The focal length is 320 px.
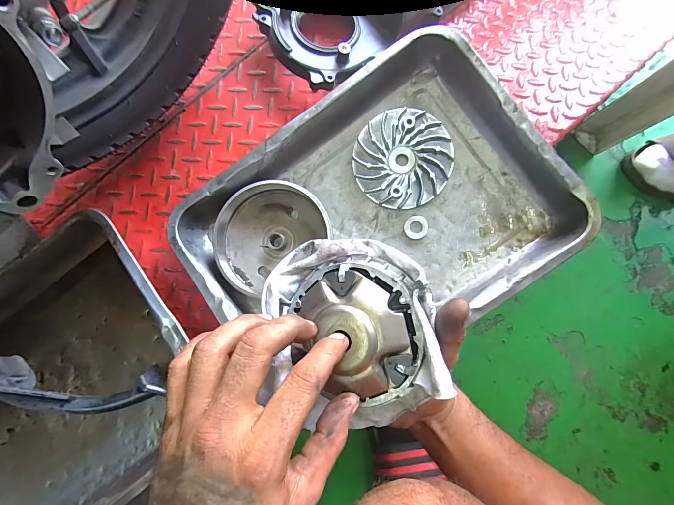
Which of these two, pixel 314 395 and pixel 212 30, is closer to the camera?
pixel 314 395

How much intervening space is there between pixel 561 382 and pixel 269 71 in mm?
620

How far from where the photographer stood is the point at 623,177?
52.0 cm

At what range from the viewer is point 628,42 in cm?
48.0

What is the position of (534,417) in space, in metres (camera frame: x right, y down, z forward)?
(0.303, 0.254, 0.499)

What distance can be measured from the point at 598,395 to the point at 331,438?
1.680ft

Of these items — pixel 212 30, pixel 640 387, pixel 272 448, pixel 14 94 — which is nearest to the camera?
pixel 272 448

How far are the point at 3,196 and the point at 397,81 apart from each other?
37.8 centimetres

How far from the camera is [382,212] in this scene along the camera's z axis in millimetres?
401

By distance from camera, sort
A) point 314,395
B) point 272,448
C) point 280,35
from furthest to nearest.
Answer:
point 280,35
point 314,395
point 272,448

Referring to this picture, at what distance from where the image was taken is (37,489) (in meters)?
0.370

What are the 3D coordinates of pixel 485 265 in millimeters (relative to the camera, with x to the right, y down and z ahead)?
(171, 15, 374)

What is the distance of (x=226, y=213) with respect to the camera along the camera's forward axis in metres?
0.367

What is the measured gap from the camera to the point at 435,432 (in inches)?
10.69

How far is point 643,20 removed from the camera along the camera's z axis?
1.642ft

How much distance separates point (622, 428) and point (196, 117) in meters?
0.758

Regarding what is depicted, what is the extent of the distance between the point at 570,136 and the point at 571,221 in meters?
0.297

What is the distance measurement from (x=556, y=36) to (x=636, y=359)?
49.9 centimetres

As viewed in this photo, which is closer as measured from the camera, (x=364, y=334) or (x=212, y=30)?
(x=364, y=334)

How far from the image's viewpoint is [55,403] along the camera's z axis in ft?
1.046

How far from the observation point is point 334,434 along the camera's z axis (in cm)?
19.9

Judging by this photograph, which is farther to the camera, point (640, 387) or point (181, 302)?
point (640, 387)

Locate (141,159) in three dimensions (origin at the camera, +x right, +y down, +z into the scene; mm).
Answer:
(-254, -120, 422)
